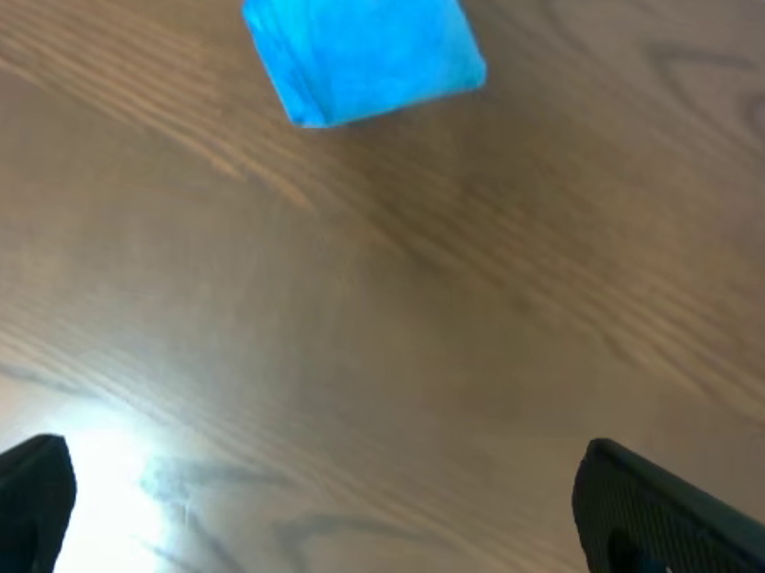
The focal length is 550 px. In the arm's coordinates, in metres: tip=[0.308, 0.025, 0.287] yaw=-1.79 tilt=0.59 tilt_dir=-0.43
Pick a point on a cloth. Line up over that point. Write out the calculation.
Cloth: at (366, 42)
Spot straight below the gripper: (257, 367)
Gap right in the image ≈ 0.066 m
Gap up in the image ≈ 0.222 m
Image right, in the arm's axes = (cos(yaw), sin(yaw)) = (cos(-1.79), sin(-1.79)) = (-0.217, -0.976)
Image up, in the arm's axes = (-sin(yaw), cos(yaw)) = (0.976, -0.217)
Move = gap right · image right + gap up · image up = 0.066 · (-0.217, -0.976) + 0.222 · (0.976, -0.217) = (0.202, -0.113) m
Goal = tip + move = (0.308, 0.025) + (0.202, -0.113) = (0.510, -0.088) m
Distance to move = √(0.202² + (-0.113)²) = 0.231 m
Lined up before the move (within 0.02 m)? 0.231 ≥ 0.02, so no
